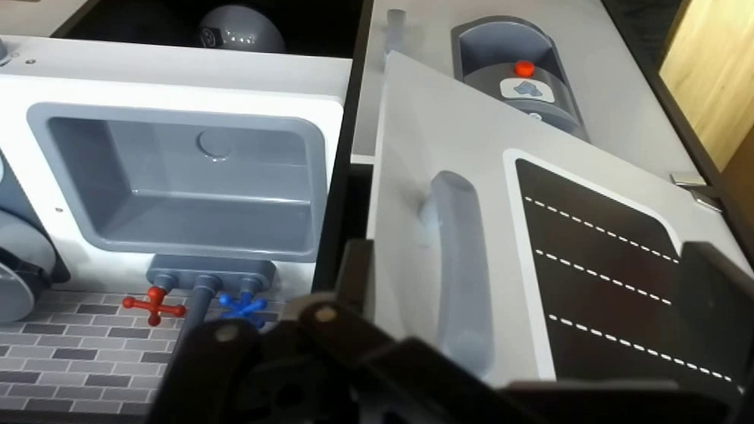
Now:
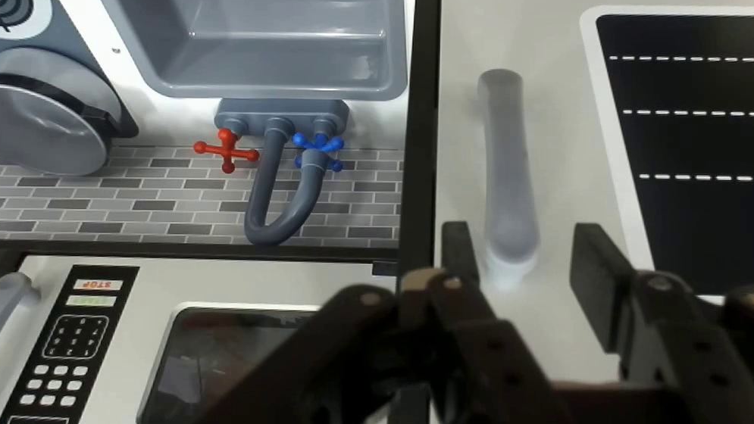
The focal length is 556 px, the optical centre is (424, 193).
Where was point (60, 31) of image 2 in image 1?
[6, 191]
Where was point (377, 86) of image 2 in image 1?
[302, 251]
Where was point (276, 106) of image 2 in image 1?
[206, 264]
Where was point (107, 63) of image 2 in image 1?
[48, 219]
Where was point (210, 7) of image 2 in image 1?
[155, 171]
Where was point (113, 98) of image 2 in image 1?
[49, 250]
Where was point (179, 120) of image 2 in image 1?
[112, 269]
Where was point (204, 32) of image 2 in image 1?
[146, 191]
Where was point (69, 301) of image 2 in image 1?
out of view
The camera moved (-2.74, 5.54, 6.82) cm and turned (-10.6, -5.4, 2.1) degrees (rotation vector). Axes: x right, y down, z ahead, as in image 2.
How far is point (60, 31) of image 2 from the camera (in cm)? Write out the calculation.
Match in image 1: (6, 191)
Lens distortion: small
With the camera's turn undone = (6, 191) rotated by (10.6, 5.4, -2.1) degrees = (76, 104)
Shift in y = 104 - 31 = 73 px
Pixels from centre = 104 - 193 = -89 px
Depth = (focal length · move down - pixels from centre · move ahead) / shift = (556 · 5.54 - (-89) · 6.82) / 73 = (3080.24 - (-606.98)) / 73 = 3687.22 / 73 = 50.5 cm
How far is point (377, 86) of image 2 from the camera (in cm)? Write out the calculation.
Match in image 1: (302, 251)
Lens distortion: small
With the camera's turn undone = (302, 251) rotated by (10.6, 5.4, -2.1) degrees = (357, 151)
Shift in y = 151 - 86 = 65 px
Pixels from centre = 151 - 193 = -42 px
Depth = (focal length · move down - pixels from centre · move ahead) / shift = (556 · 5.54 - (-42) · 6.82) / 65 = (3080.24 - (-286.44)) / 65 = 3366.68 / 65 = 51.8 cm
